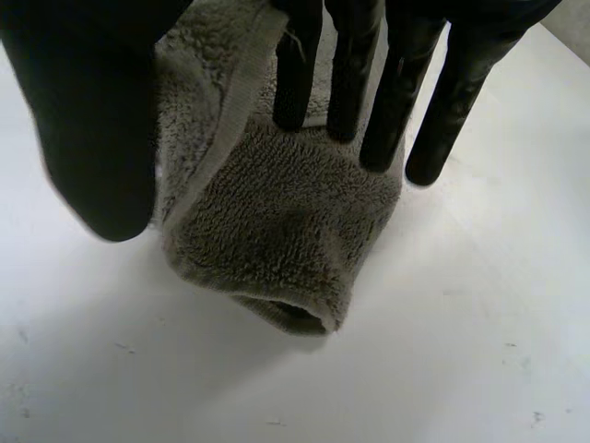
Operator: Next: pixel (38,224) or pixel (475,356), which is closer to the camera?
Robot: pixel (38,224)
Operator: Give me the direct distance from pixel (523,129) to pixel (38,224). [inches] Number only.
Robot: 15.3
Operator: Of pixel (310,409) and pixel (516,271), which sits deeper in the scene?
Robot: pixel (516,271)
